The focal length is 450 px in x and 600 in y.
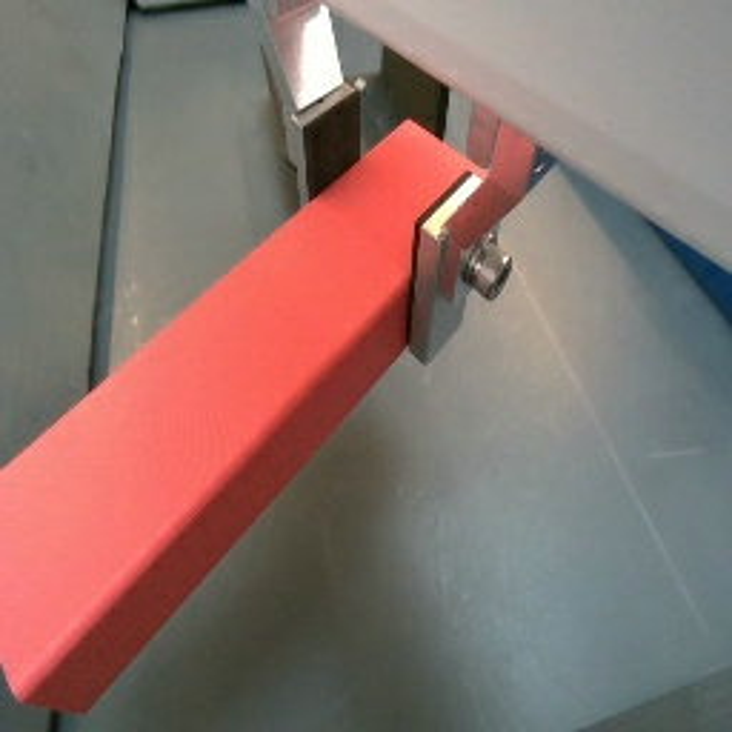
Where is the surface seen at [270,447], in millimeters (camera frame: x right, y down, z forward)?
(-23, 16, 115)

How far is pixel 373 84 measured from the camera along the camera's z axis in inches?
14.50

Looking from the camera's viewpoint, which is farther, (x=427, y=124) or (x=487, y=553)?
(x=427, y=124)

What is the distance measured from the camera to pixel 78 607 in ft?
0.311

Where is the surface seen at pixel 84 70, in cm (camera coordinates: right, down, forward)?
(-21.3, -17.3, 34.4)

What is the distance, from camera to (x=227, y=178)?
1.053ft

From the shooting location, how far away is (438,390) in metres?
0.236

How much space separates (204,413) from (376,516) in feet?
0.359

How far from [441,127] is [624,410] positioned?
0.169 metres

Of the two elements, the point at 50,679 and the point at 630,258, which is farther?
the point at 630,258

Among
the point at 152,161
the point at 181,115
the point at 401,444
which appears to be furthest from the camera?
the point at 181,115

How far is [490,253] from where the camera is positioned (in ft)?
0.399

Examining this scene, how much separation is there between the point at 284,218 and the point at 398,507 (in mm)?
170

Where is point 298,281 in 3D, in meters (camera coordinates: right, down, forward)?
(-0.017, -0.019, 0.131)

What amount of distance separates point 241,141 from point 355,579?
26.6 cm

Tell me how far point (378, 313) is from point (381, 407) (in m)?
0.106

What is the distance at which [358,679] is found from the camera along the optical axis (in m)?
0.172

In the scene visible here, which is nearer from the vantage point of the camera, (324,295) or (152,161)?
(324,295)

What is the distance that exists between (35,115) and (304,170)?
0.245 metres

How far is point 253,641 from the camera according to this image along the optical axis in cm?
17.8

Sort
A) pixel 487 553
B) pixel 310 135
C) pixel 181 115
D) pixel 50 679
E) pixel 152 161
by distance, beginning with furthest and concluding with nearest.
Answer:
pixel 181 115
pixel 152 161
pixel 487 553
pixel 310 135
pixel 50 679

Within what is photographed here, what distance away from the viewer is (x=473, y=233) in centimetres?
11.7

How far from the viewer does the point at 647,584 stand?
0.188m
